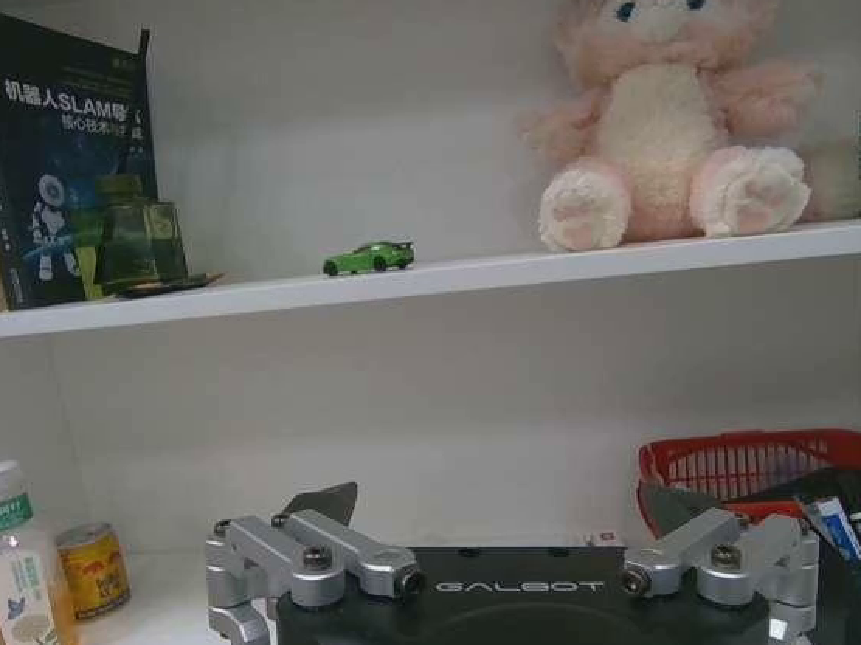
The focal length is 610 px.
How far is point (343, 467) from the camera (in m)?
0.753
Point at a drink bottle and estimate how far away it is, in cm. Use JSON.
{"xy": [17, 586], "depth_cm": 56.1}
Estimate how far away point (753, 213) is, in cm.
43.9
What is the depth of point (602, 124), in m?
0.542
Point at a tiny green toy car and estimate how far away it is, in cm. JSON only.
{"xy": [369, 256], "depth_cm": 50.6}
